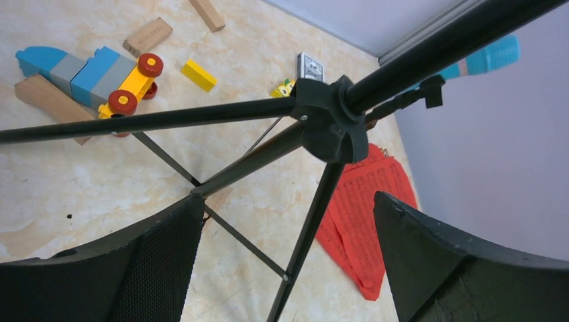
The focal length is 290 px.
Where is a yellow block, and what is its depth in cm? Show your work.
Location: (192, 70)
Edge pixels: (185, 65), (213, 86)
Size in pixels = √((213 − 185)² + (86 − 65)²) = 35 px
Real size ≈ 4.9 cm
Distance from the camera = focal length × real size / size in pixels = 290 × 4.9 / 35 = 40.6 cm
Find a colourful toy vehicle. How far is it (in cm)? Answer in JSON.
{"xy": [107, 82], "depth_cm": 31.6}
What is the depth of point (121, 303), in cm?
7.5
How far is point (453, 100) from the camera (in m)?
0.774
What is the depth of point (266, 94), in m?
0.529
